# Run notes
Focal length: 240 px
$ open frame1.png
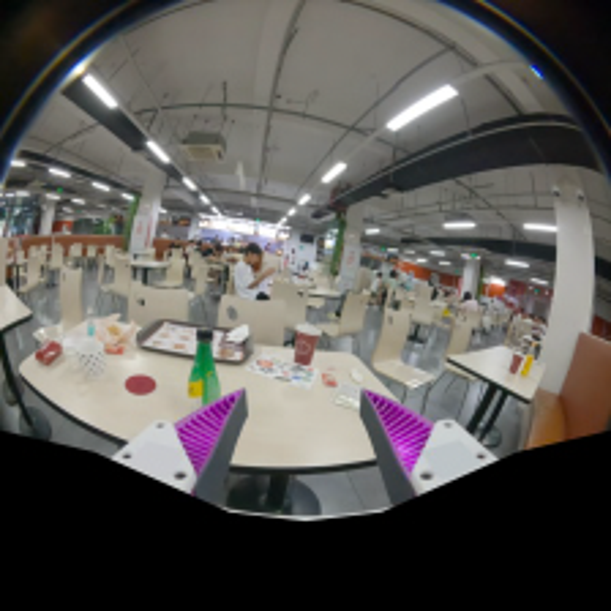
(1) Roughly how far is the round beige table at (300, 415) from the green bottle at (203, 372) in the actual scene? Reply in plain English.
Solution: Around 0.3 m, point to point.
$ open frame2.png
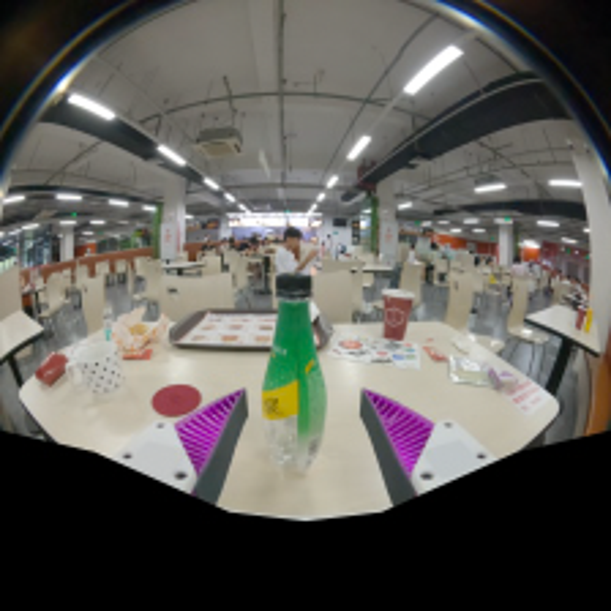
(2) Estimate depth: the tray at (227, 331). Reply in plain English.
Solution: Around 0.6 m.
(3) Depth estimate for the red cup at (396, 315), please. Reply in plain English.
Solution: About 0.6 m from the camera.
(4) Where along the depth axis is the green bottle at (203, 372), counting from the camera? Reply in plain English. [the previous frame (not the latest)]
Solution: Close to 0.4 m.
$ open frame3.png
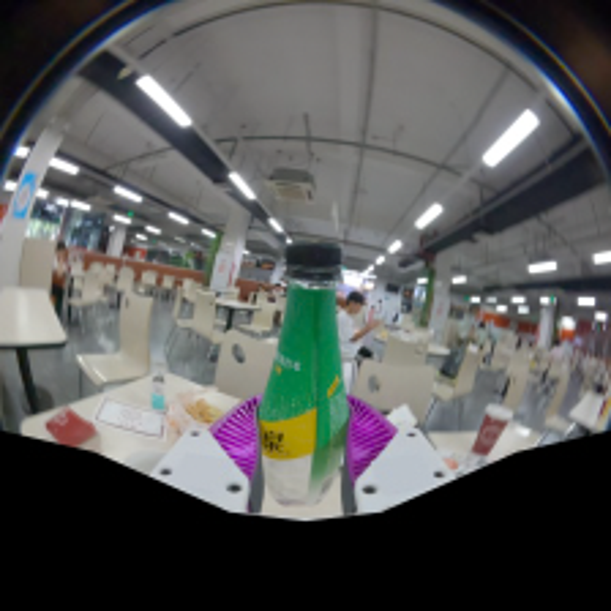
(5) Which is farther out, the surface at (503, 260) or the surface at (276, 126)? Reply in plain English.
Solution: The surface at (503, 260) is the farther one.
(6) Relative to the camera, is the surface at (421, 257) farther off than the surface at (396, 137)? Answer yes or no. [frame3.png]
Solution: yes
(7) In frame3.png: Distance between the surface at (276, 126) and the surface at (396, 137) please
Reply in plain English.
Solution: Around 1.9 m, point to point.
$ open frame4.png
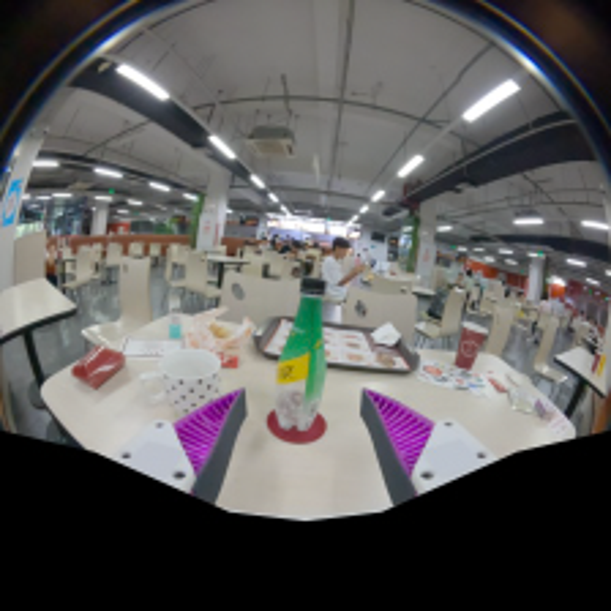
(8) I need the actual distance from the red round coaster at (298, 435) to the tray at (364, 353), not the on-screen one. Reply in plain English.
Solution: 0.4 m
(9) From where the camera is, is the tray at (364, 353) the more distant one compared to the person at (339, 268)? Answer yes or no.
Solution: no
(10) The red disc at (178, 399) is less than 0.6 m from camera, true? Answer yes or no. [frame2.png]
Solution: yes
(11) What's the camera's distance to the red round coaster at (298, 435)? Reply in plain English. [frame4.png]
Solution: About 0.3 m from the camera.
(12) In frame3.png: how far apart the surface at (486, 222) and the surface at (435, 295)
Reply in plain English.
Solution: Straight line: 3.1 m.
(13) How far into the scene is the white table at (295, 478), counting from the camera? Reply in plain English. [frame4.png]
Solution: Somewhere near 0.2 m.
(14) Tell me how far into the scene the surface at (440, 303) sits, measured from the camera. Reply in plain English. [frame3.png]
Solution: Looks like 6.0 m.
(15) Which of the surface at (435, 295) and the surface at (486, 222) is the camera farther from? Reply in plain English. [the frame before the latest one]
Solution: The surface at (435, 295) is further.
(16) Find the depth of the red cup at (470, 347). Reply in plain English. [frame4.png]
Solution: I'd estimate 0.5 m.
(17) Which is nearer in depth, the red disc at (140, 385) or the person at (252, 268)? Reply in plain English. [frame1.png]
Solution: Should be the red disc.
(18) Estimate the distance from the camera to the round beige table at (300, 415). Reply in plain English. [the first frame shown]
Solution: 0.5 m, roughly.
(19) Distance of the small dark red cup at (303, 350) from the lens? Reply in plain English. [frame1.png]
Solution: 0.8 m, roughly.
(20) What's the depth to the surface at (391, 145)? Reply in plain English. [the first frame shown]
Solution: 3.3 m, roughly.
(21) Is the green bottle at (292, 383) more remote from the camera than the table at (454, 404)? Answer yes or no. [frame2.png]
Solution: no
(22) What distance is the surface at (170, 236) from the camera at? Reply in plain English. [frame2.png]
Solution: Its depth is about 5.2 m.
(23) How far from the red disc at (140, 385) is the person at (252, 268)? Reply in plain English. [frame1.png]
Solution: Around 2.6 m.
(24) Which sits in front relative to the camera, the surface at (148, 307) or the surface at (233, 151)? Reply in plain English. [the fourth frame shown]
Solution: The surface at (148, 307) is in front.
